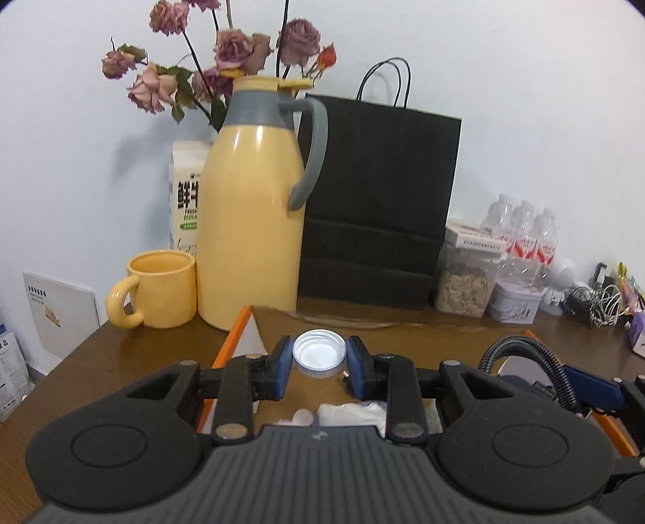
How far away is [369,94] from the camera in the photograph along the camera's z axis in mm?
498

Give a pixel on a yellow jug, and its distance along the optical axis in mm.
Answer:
[252,225], 330 mm

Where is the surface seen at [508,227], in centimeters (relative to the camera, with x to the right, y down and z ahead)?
(39.1, -8.7, 53.8)

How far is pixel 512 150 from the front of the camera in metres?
0.508

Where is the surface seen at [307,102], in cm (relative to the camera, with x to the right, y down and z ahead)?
(-1.4, -17.9, 28.8)

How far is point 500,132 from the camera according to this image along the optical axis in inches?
19.64

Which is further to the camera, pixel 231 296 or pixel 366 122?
pixel 366 122

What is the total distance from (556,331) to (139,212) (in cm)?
94.1

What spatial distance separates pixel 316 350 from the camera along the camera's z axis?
139mm

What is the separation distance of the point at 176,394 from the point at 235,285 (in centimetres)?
28.6

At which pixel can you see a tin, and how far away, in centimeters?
(512, 308), 47.3 centimeters

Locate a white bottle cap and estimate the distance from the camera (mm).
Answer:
(320,354), 138 mm

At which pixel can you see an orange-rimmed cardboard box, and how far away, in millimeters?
[226, 347], 222 millimeters

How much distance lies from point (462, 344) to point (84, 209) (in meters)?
0.870

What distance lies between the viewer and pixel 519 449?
45 millimetres

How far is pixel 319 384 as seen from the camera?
298 mm

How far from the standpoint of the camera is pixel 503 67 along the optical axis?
44.5 centimetres

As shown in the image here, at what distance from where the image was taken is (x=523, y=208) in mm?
528

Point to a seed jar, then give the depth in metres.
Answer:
[463, 288], 0.476 metres

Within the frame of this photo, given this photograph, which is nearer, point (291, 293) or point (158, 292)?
point (158, 292)

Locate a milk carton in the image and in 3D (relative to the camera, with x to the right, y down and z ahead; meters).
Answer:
[186,193], at (-0.197, -0.111, 0.400)

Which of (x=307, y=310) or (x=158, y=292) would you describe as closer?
(x=158, y=292)

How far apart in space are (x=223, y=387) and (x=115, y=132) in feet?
2.422
